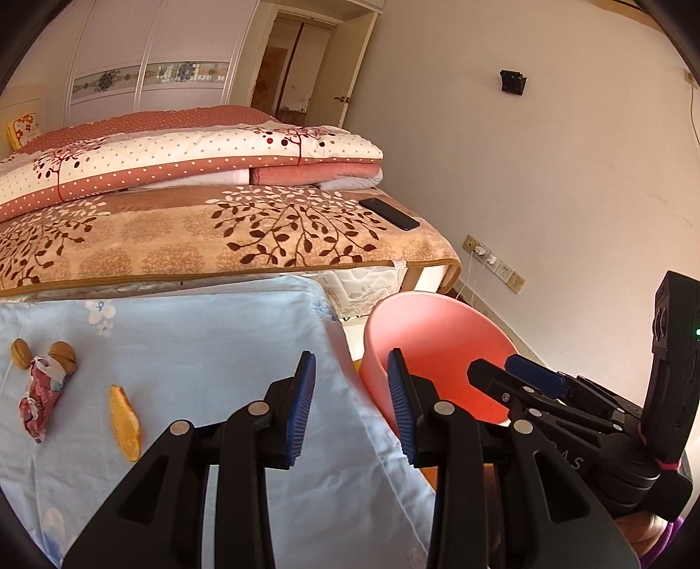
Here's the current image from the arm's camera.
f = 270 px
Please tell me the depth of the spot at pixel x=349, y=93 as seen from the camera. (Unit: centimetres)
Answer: About 210.2 cm from the camera.
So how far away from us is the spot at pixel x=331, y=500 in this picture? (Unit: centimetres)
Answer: I'd estimate 16.4 cm.
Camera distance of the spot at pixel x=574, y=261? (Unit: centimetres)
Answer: Its depth is about 91.3 cm.
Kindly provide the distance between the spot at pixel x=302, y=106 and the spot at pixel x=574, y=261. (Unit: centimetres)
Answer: I'd say 342.7 cm.
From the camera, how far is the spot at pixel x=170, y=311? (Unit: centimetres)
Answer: The camera is 25.8 cm from the spot at pixel x=170, y=311.
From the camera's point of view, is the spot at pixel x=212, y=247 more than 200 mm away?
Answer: yes
